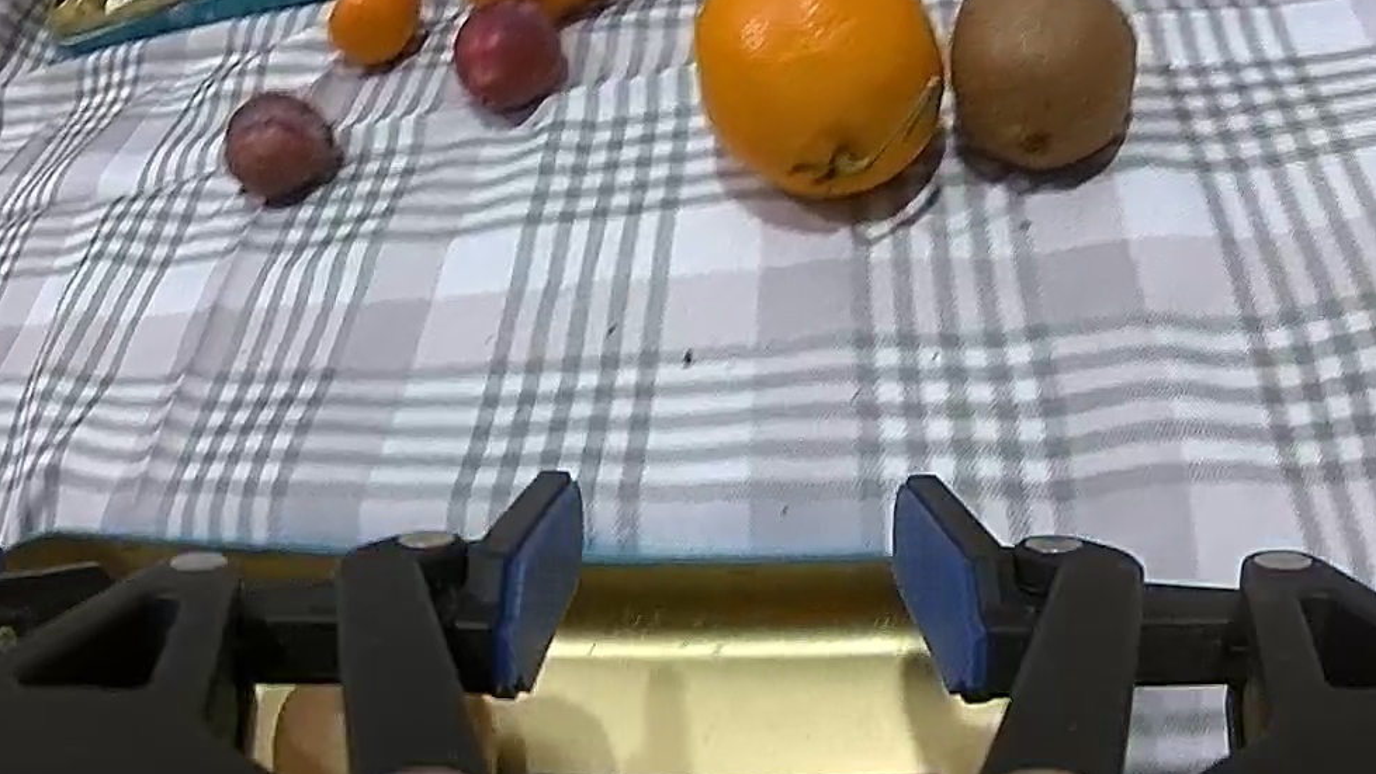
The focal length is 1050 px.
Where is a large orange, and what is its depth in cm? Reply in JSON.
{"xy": [814, 45], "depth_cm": 26.0}
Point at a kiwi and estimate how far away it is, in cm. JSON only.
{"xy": [1040, 45], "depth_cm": 26.2}
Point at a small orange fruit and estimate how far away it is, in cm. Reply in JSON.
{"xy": [377, 7], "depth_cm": 38.6}
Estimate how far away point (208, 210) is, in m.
0.361
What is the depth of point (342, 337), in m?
0.299
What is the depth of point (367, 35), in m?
0.389
